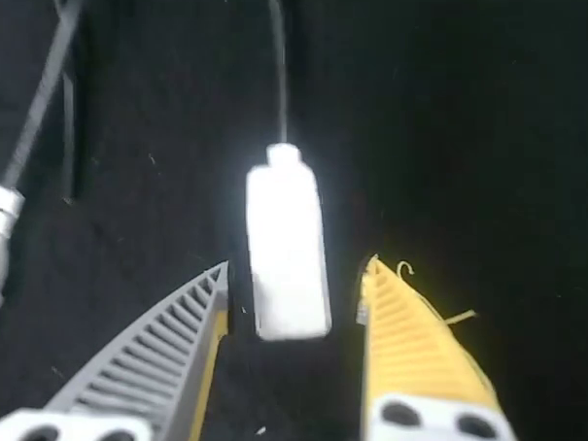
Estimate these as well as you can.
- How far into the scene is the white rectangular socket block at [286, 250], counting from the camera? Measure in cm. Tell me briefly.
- The camera sees the white rectangular socket block at [286, 250] at a depth of 12.4 centimetres.
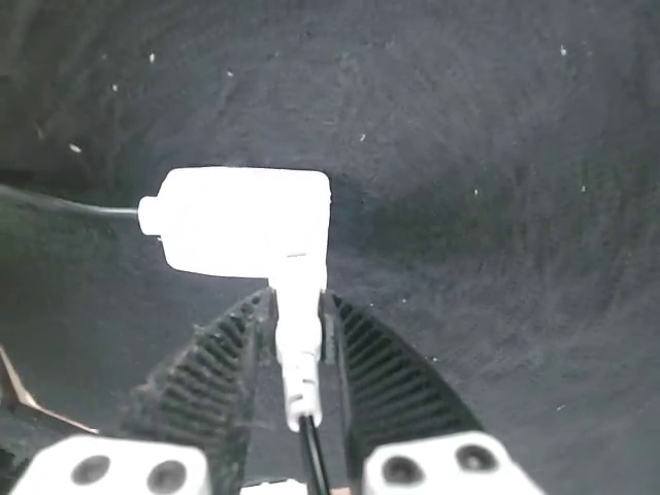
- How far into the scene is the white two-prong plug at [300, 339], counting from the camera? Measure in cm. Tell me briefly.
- The camera sees the white two-prong plug at [300, 339] at a depth of 12.0 centimetres.
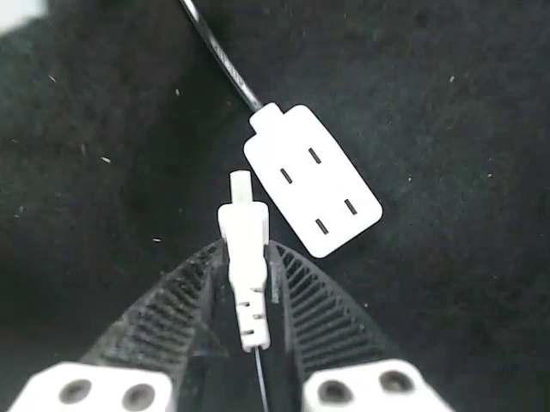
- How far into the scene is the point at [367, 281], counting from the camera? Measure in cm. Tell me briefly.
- The camera sees the point at [367, 281] at a depth of 15.7 centimetres.
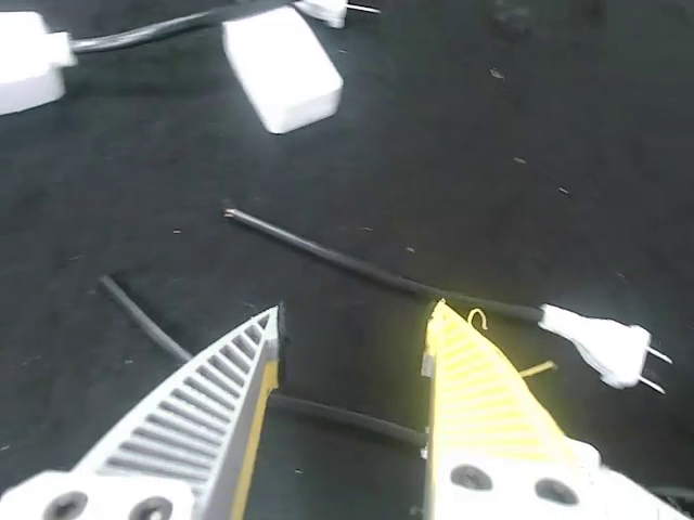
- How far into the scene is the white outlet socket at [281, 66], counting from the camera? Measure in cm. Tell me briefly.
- The camera sees the white outlet socket at [281, 66] at a depth of 19.7 centimetres.
